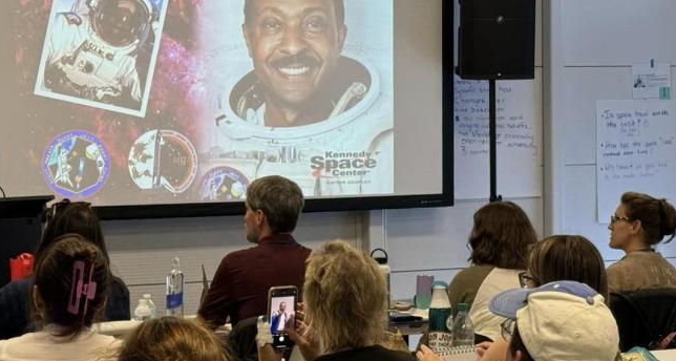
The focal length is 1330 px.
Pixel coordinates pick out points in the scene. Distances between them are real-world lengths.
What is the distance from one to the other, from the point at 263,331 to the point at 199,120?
3.67m

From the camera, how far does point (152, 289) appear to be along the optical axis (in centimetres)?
727

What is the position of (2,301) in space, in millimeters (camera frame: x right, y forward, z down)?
(-1076, 4301, 390)

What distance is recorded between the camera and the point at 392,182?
772 centimetres

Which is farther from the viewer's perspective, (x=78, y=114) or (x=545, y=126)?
(x=545, y=126)

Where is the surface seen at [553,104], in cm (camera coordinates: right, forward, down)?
(132, 813, -47)

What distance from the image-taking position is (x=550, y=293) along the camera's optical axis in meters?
2.30

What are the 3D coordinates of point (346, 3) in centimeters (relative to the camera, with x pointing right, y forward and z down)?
(5, 757, -100)

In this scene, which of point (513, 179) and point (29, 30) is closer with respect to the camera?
point (29, 30)

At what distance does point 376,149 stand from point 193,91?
1.13 meters

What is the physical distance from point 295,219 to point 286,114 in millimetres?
2344

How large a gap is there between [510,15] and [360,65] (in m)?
0.91

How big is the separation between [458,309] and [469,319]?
0.40 ft

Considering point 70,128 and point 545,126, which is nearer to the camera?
point 70,128

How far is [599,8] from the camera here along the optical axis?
27.4 ft

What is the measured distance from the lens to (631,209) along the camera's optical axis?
535 cm

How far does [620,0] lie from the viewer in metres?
8.41

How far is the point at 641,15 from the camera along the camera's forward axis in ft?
27.8

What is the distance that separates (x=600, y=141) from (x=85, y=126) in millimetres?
3253

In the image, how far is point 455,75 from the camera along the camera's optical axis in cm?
790

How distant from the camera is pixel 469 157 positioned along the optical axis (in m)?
8.01
